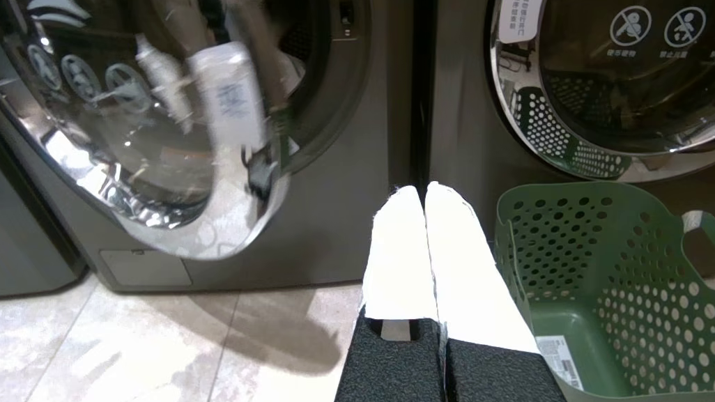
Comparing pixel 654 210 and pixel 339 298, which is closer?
pixel 654 210

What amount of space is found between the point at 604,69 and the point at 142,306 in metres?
0.988

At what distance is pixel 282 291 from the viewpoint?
3.248 ft

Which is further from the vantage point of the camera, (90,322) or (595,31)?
(90,322)

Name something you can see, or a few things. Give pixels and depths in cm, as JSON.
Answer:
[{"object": "laundry basket", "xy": [634, 300], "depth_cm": 74.4}]

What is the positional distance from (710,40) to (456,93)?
35.9 centimetres

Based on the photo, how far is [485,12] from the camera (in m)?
0.600

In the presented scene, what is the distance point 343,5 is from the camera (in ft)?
2.169

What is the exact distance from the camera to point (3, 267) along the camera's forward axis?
0.946 metres

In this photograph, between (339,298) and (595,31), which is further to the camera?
(339,298)

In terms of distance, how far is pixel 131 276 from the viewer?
956mm

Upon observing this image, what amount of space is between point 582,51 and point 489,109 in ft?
0.493

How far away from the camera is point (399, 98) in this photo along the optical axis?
28.73 inches

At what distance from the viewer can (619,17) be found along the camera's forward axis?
0.593 m

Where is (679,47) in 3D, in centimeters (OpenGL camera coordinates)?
(45.4, 21.7, -61.1)

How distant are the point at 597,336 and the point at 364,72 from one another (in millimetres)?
667

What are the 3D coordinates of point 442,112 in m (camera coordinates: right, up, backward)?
(0.134, 0.140, -0.712)

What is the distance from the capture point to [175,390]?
827mm
